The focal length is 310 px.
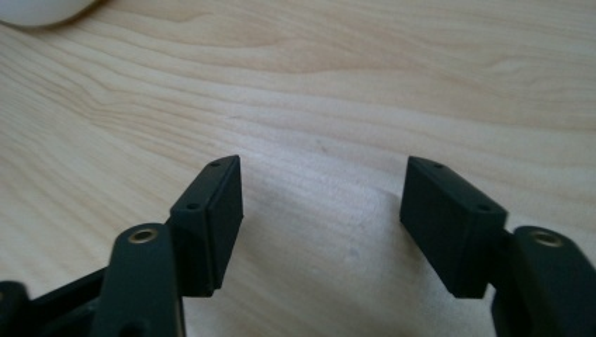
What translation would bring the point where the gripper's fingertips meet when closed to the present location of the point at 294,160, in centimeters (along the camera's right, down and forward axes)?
(-1.0, -0.9, 0.8)

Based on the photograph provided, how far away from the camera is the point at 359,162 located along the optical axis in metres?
0.118

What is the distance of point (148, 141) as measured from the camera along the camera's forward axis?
0.130 meters

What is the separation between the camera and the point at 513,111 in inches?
4.83

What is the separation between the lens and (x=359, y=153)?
11.9 cm

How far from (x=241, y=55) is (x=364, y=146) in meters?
0.077

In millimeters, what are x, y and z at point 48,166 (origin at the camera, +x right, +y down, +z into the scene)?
(-104, -1, 127)

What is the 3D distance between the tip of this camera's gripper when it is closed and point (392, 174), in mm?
27

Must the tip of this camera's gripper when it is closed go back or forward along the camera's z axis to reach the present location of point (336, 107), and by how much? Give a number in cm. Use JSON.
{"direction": "forward", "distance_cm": 1.8}

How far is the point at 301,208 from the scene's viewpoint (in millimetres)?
111

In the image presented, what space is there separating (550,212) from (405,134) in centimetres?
5.5

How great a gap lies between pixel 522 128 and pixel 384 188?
0.061m

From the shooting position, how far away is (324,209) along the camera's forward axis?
11.0cm

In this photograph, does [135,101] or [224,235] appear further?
[135,101]

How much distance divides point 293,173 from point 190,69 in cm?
7.7

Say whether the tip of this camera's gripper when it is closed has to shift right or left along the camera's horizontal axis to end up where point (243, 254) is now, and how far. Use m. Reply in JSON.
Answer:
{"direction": "left", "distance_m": 0.027}

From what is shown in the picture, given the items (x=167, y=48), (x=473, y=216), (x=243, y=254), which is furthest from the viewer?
(x=167, y=48)

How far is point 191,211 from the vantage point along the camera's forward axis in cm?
6.6

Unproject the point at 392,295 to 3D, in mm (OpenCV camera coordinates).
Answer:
(30, 40, 96)

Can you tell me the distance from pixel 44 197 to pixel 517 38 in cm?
21.7

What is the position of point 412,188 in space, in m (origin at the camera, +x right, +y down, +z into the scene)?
(0.033, 0.006, 0.087)

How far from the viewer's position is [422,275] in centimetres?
9.8

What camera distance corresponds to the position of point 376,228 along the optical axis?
4.16 inches

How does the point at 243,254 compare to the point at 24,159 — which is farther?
the point at 24,159

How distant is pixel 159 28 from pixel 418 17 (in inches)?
5.35

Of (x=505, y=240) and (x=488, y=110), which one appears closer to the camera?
(x=505, y=240)

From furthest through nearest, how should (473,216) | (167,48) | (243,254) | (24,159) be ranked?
1. (167,48)
2. (24,159)
3. (243,254)
4. (473,216)
